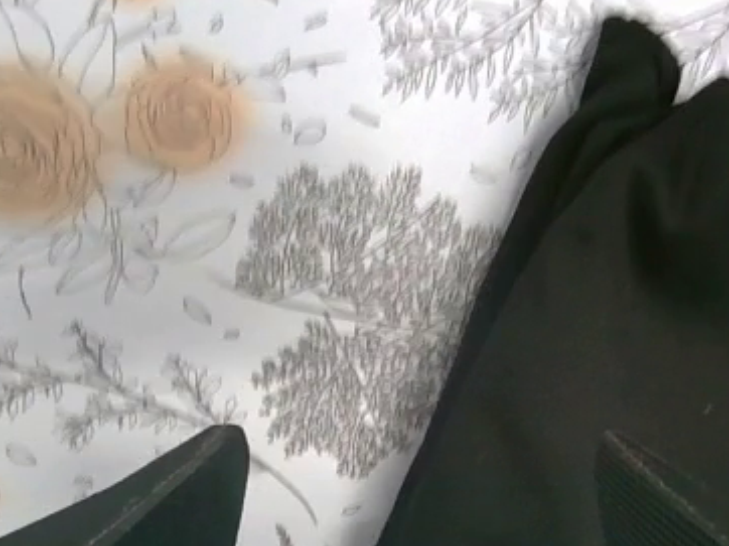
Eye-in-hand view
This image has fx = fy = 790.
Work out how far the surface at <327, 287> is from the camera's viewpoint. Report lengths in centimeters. Around 22 centimetres.
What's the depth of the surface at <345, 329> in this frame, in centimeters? It's roughly 23 centimetres from the lens.
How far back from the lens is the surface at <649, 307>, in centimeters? 21 centimetres, roughly.
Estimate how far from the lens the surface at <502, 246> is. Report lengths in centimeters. Approximately 22 centimetres.
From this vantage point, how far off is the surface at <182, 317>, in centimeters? Depth: 22 centimetres.
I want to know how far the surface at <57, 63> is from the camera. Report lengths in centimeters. Approximately 21 centimetres.
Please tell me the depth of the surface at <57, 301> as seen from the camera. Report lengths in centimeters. Maybe 21 centimetres.
